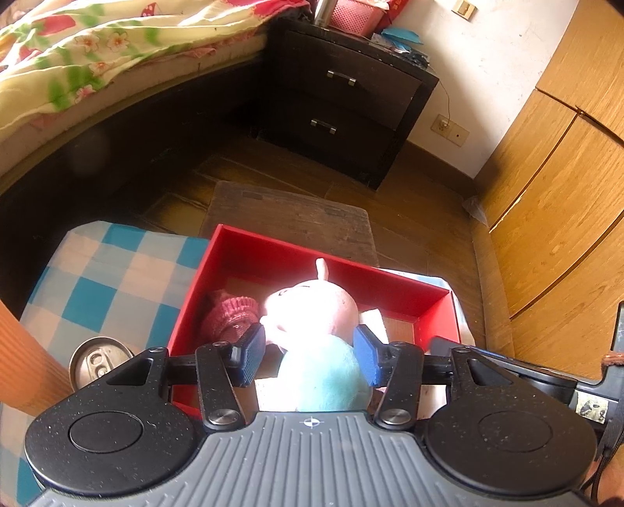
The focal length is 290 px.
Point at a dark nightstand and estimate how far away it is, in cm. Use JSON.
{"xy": [343, 98], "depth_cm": 79.6}
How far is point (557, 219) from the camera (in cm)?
56.7
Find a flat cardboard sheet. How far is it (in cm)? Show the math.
Location: (289, 218)
Opposite edges: (207, 207), (372, 235)
Size in the image = √((372 − 207)² + (235 − 207)²) = 167 px
Physical size ≈ 26.0 cm
Depth = focal length × physical size / size in the image = 290 × 26.0 / 167 = 45.1 cm
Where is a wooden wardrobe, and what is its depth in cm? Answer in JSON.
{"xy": [554, 195], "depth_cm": 60.0}
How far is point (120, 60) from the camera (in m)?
0.299
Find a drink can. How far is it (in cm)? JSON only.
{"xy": [98, 363], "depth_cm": 14.5}
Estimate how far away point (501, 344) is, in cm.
65.1
